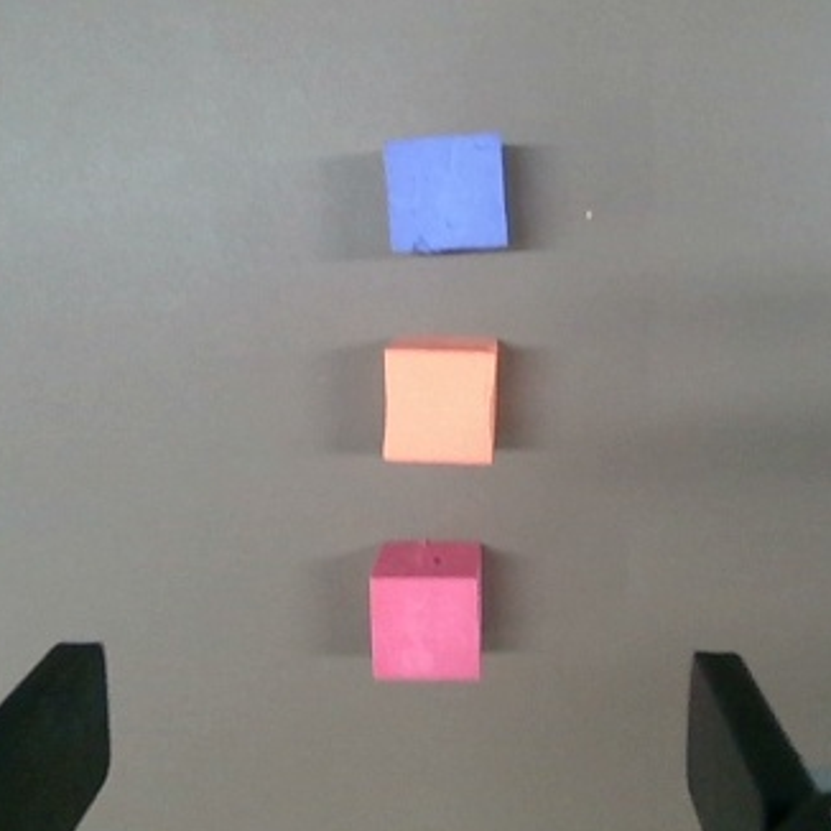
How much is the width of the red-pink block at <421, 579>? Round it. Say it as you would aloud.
six centimetres
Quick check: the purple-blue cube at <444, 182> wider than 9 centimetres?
no
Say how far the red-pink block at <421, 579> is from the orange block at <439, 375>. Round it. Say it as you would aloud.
twelve centimetres
